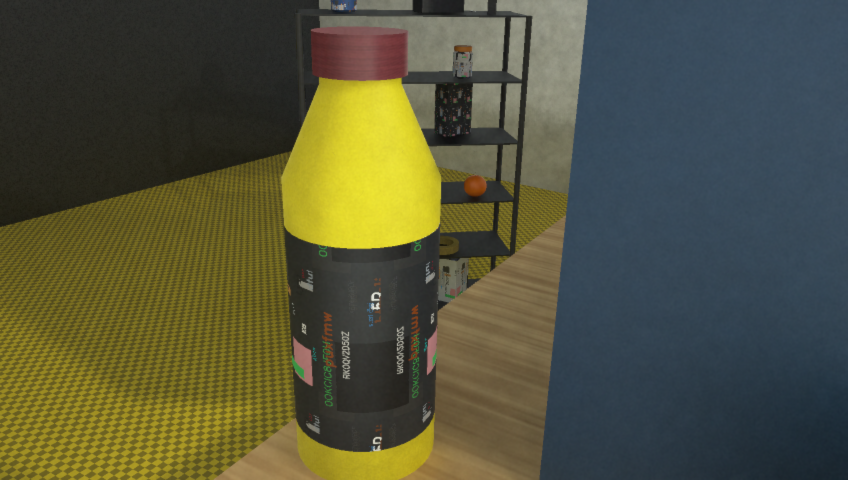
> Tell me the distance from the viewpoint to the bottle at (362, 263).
21.2 centimeters
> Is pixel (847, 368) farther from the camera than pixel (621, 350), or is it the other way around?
pixel (621, 350)
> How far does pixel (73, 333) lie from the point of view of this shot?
212.5 centimeters
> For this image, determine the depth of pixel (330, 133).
20.6 centimeters
